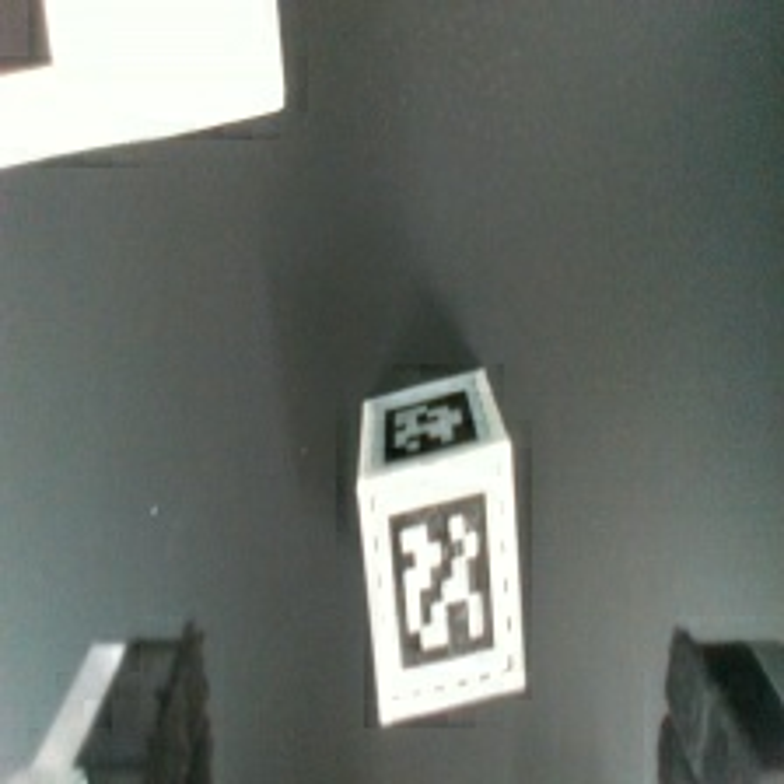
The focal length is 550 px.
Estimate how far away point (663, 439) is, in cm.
14.2
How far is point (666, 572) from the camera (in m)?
0.148
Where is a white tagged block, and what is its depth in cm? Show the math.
Location: (435, 474)
Endpoints: (367, 553), (517, 540)
Apparent size = sqrt((517 - 367)^2 + (553 - 540)^2) = 151 px
Physical size: about 3.0 cm
Distance from the camera = focal length * physical size / apparent size = 550 * 3.0 / 151 = 10.9 cm
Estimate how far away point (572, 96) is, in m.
0.128
